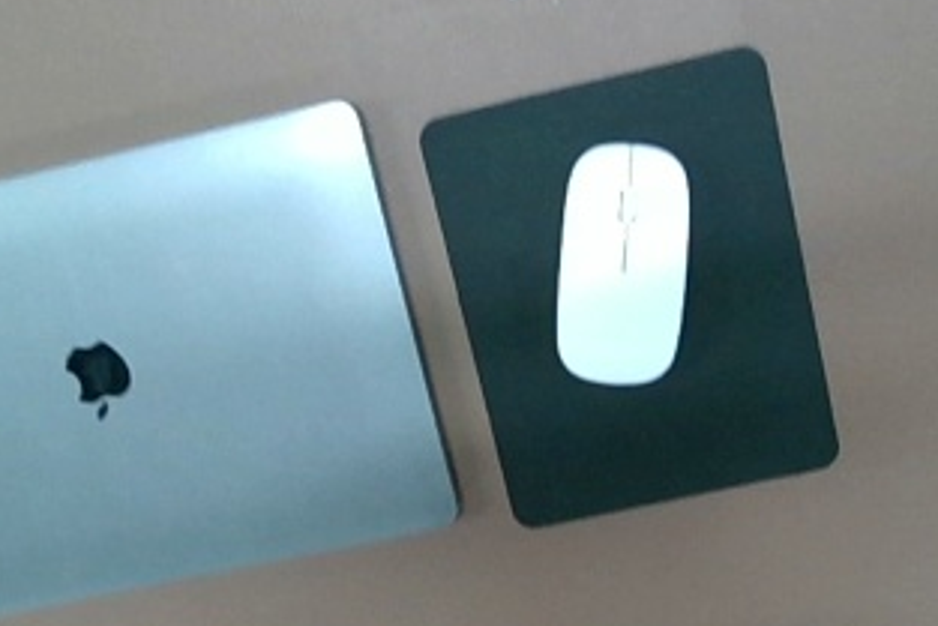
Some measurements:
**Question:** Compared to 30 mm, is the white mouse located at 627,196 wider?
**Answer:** yes

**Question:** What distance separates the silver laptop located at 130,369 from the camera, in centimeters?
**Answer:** about 56.0 cm

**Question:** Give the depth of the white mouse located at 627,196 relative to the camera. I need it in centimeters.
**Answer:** about 53.5 cm

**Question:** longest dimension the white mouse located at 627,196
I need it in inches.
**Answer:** about 4.5 in

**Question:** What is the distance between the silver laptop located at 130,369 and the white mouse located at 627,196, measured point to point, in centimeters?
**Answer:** about 25.3 cm

